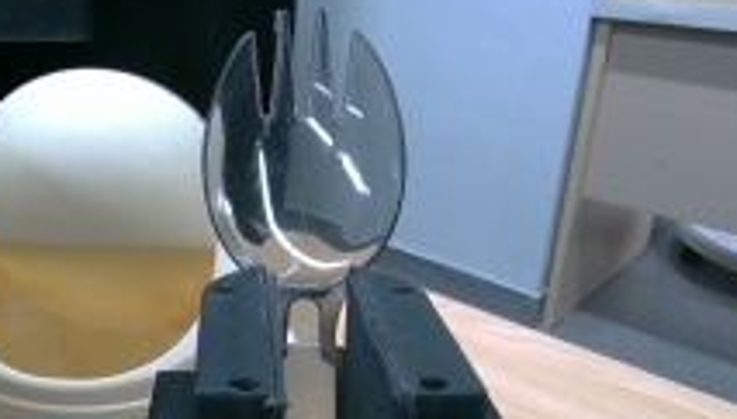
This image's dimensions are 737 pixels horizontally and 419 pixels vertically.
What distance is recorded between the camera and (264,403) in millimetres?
72

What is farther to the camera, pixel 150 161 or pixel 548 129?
pixel 548 129

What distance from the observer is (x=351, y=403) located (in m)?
0.09

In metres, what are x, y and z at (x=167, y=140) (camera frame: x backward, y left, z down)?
(-0.260, 0.071, -0.024)

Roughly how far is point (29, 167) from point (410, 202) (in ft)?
5.48

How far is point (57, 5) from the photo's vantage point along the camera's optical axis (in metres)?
0.15

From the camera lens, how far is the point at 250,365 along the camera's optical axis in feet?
0.25

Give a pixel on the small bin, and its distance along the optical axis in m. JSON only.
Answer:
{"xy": [91, 275], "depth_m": 0.266}

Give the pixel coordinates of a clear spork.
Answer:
(306, 161)

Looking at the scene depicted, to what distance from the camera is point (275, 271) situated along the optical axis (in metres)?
0.10

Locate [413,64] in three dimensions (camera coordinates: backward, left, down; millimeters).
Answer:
(-1785, -93, -326)

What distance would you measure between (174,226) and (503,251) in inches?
61.87

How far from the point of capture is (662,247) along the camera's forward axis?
2.19m

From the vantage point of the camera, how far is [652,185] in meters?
1.57

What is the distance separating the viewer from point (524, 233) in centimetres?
174.7

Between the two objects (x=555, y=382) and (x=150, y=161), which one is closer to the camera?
(x=150, y=161)

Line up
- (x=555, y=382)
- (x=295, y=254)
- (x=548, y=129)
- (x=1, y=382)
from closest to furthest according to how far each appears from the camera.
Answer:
(x=295, y=254), (x=1, y=382), (x=555, y=382), (x=548, y=129)

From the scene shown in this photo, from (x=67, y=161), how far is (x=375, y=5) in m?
1.62

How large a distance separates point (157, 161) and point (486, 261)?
1.61 m
